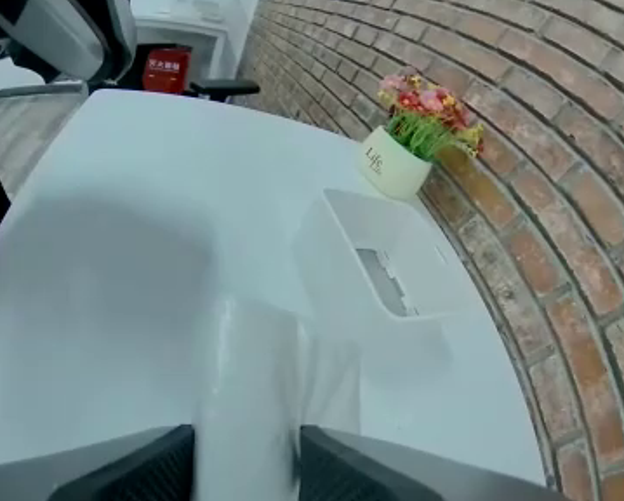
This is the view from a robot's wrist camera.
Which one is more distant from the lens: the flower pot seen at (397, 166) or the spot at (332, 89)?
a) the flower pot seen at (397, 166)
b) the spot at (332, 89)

b) the spot at (332, 89)

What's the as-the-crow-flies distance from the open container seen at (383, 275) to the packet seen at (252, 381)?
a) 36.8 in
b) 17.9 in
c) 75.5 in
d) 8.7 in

d) 8.7 in

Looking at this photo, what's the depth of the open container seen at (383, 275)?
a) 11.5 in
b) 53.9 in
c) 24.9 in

a) 11.5 in

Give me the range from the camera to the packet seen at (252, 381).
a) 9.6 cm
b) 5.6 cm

a) 9.6 cm

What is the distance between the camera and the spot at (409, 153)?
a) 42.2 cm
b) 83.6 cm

a) 42.2 cm

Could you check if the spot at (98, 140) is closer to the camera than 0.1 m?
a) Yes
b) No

b) No

